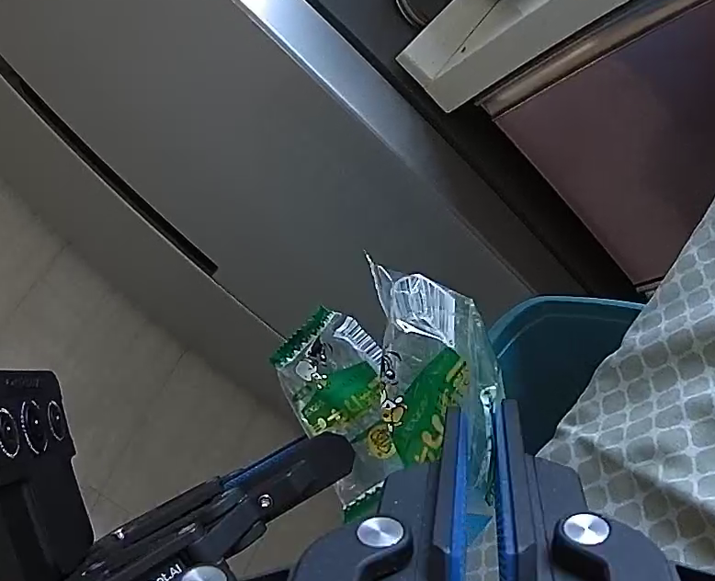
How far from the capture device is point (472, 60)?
0.533 m

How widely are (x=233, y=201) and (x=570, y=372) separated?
20.51 inches

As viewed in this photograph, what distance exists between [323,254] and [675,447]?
620 mm

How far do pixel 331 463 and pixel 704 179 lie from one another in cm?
50.3

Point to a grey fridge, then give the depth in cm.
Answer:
(150,17), 56.6 cm

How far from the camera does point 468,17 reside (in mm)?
640

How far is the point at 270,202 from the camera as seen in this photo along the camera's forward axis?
2.380 ft

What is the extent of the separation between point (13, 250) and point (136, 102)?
737mm

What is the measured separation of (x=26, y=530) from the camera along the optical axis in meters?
0.164

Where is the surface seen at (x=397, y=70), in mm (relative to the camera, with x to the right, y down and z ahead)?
(37, -243, 592)

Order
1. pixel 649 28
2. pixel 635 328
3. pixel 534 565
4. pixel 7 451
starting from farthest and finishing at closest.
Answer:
pixel 649 28, pixel 635 328, pixel 7 451, pixel 534 565

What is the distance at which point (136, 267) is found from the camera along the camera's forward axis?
3.698 feet

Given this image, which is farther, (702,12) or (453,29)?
(453,29)

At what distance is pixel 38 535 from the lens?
0.560 ft

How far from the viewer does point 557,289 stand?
65.5 cm

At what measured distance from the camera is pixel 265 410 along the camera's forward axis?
143.2cm

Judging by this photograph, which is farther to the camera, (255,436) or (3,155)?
(255,436)

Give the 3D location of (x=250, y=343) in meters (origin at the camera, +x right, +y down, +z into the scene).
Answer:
(-0.219, 0.106, 1.133)
